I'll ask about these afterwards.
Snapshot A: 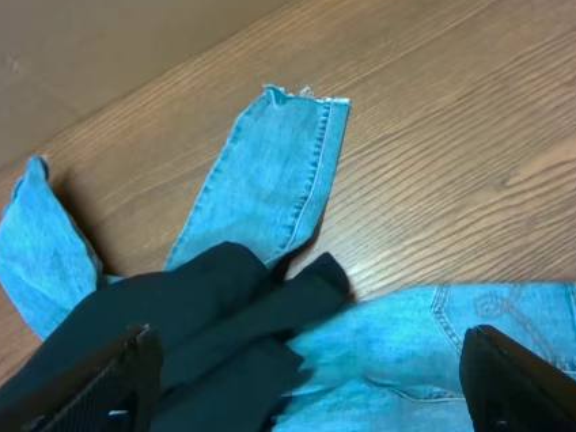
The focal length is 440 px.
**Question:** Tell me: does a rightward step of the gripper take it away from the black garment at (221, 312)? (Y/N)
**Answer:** Y

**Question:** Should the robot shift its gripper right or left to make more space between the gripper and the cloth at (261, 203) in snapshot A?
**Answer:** right

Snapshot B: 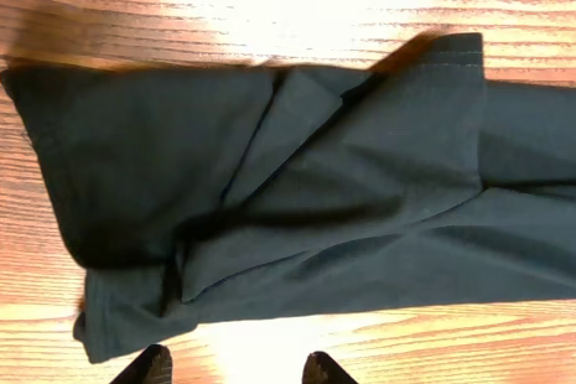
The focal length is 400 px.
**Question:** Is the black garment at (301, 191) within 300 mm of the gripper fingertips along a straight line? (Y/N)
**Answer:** Y

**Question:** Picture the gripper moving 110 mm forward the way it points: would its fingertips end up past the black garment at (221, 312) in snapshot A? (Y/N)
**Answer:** N

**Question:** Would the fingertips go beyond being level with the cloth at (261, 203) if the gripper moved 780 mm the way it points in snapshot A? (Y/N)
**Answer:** Y

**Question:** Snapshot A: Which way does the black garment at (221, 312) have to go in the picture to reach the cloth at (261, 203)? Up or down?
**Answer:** up

